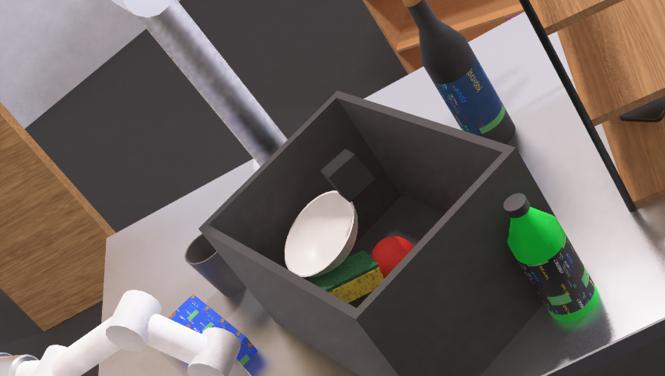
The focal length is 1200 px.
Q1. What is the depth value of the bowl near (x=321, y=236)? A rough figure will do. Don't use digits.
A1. one hundred eighty centimetres

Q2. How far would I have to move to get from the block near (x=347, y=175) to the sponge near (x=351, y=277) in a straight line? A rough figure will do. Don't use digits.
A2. fifteen centimetres

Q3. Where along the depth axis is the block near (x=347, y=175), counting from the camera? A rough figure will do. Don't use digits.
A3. one hundred seventy centimetres

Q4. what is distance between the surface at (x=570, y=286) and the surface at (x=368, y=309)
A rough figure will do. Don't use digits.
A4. twenty-seven centimetres

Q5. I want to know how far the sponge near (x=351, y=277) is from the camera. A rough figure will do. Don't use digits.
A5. one hundred seventy-one centimetres

